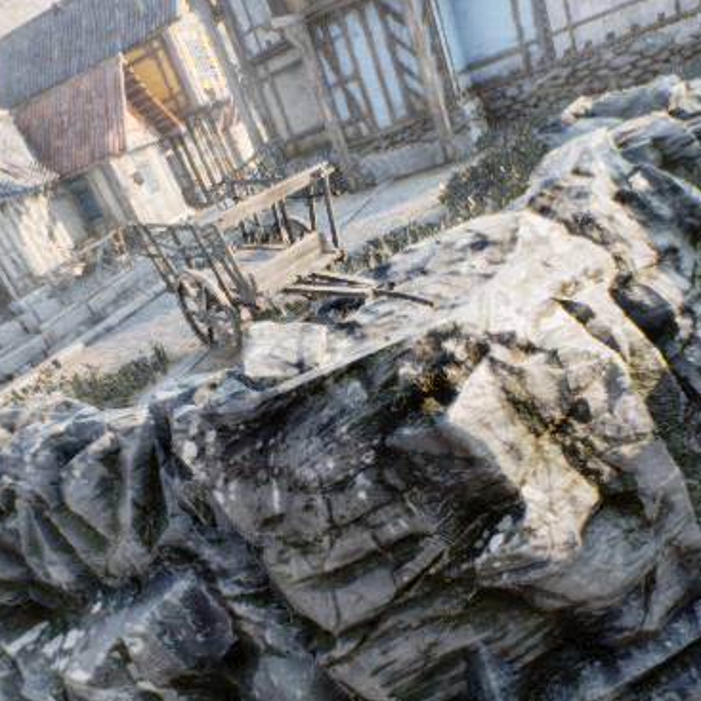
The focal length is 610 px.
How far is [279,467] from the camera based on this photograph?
569 cm

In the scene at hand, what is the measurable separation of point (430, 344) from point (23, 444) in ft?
16.9

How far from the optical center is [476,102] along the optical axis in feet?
49.6

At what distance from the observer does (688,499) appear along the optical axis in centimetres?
652

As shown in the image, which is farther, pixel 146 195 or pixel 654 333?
pixel 146 195

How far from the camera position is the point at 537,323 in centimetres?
587

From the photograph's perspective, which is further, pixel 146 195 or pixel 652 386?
pixel 146 195

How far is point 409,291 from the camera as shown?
20.3ft

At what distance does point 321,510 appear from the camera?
5666 mm

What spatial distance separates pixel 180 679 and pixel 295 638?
1.56m

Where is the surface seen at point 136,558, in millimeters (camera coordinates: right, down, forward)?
(-2451, 2392, 6703)

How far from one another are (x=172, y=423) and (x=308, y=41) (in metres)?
11.5

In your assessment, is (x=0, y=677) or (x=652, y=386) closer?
(x=652, y=386)

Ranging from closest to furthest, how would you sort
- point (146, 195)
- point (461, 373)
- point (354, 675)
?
1. point (461, 373)
2. point (354, 675)
3. point (146, 195)

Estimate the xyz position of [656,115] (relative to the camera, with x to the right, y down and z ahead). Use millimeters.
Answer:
(4417, -3372, 9436)

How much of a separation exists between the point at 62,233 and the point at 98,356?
47.0 ft

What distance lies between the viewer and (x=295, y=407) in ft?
18.6

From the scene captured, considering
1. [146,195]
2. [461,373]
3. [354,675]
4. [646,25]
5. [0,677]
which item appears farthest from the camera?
[146,195]

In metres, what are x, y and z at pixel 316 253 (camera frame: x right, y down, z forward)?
(-0.43, -1.14, 7.38)

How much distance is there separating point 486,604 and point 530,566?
0.77 metres

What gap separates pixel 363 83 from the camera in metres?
15.0

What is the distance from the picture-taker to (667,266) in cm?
705

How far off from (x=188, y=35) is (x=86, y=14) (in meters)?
4.44
